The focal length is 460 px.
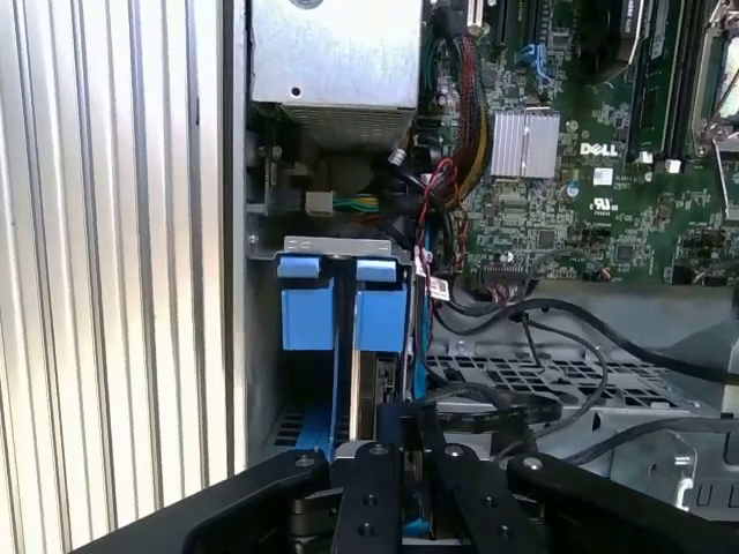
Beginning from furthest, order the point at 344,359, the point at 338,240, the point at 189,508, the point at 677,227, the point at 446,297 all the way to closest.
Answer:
the point at 677,227, the point at 446,297, the point at 344,359, the point at 338,240, the point at 189,508

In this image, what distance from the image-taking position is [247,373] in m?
0.19

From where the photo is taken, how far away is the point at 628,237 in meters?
0.33

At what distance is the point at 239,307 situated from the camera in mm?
180

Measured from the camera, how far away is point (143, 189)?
33.4cm

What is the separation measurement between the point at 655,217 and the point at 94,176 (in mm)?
409

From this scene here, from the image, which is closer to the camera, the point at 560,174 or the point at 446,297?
the point at 446,297

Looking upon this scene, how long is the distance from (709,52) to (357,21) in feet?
0.92

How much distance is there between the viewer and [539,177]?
0.32 m

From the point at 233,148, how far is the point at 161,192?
0.637ft

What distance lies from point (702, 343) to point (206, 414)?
1.158 ft

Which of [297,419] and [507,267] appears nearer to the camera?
[297,419]

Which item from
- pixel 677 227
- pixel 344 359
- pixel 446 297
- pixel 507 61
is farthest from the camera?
pixel 677 227

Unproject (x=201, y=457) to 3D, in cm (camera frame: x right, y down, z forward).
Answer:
(-13.5, 14.1, 36.6)

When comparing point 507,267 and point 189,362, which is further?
point 189,362

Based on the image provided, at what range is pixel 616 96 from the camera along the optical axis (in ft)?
1.02

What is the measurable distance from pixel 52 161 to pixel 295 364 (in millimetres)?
230

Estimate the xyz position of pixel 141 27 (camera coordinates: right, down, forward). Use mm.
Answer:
(-160, -180, 317)

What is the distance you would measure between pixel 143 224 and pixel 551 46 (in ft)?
1.03

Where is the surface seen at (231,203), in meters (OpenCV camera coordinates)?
(-0.053, -0.030, 0.175)

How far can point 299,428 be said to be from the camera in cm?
27.2

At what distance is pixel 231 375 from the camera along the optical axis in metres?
0.19

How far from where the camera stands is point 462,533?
77 mm
